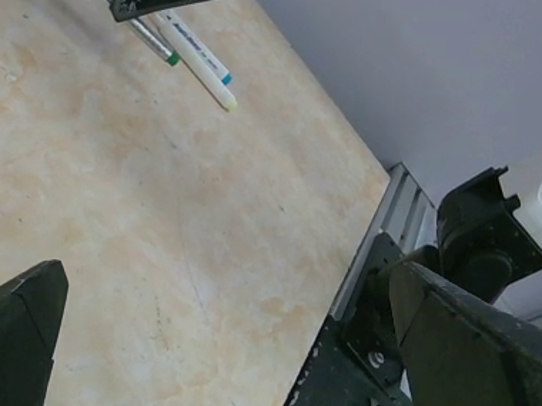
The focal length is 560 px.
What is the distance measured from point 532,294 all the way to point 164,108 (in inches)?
24.59

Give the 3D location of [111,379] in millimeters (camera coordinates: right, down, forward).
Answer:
(-79, 88, 271)

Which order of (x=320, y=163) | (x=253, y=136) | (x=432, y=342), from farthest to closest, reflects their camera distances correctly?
(x=320, y=163) → (x=253, y=136) → (x=432, y=342)

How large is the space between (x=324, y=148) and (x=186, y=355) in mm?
359

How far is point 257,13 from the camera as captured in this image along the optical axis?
68.8 cm

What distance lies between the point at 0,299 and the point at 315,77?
709 mm

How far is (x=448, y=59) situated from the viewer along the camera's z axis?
72.2cm

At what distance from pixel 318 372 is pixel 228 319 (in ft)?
0.282

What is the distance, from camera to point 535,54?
2.263 ft

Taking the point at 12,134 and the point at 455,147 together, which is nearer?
the point at 12,134

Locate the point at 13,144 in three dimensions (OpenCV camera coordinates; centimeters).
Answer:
(-14.3, -3.2, 29.8)

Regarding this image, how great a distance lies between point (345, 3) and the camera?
73.1 centimetres

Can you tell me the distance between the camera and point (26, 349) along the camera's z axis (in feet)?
0.384

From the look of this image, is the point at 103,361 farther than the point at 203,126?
No

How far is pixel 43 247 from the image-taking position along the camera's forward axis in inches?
10.98

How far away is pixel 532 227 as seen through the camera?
1.367ft

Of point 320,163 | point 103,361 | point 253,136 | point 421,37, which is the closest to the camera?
point 103,361

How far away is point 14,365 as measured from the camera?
111 mm

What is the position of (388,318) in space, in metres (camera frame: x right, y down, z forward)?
(0.100, 0.099, 0.487)

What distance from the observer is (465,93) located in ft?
2.400

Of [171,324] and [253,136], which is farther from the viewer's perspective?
[253,136]

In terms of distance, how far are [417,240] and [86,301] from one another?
0.484 metres

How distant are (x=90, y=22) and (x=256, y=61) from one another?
230 mm
